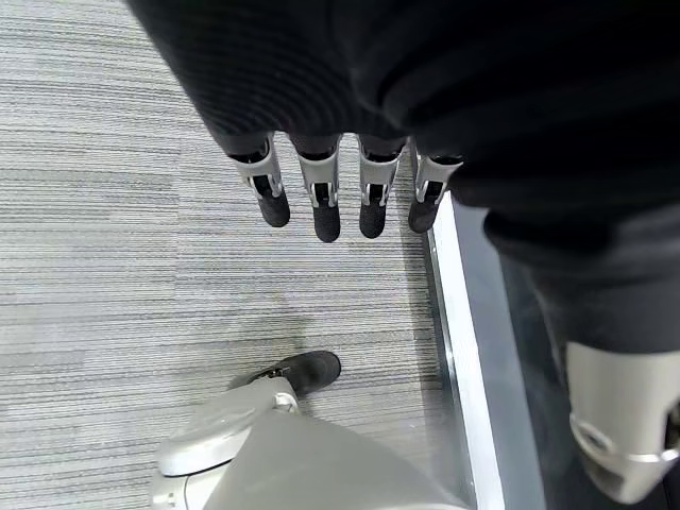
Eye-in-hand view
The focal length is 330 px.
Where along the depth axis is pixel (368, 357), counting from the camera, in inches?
21.0 in
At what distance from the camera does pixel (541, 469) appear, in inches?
15.7 in
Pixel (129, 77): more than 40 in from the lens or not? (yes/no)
no
